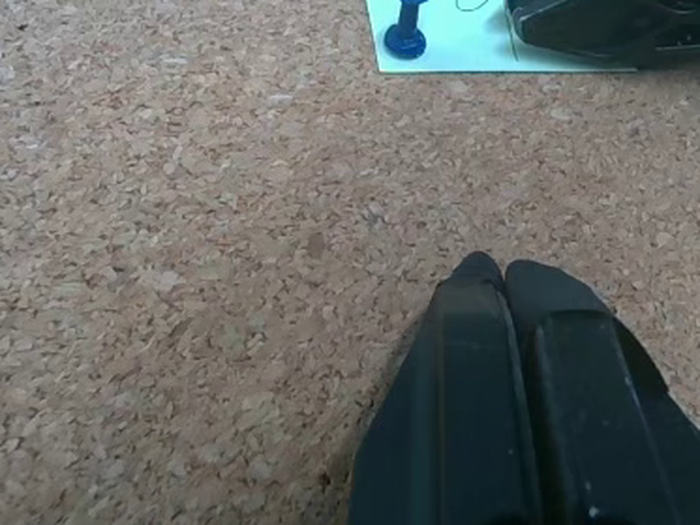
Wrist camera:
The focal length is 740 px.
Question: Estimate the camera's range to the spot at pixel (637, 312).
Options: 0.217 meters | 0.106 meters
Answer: 0.106 meters

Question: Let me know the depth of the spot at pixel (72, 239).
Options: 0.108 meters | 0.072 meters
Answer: 0.108 meters

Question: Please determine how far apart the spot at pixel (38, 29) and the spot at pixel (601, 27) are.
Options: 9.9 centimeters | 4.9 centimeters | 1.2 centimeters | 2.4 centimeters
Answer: 9.9 centimeters

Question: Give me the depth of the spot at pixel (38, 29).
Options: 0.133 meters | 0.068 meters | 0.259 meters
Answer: 0.133 meters

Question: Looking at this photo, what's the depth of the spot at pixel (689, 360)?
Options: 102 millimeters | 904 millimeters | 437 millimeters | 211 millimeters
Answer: 102 millimeters

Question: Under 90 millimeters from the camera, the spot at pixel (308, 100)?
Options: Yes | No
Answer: No

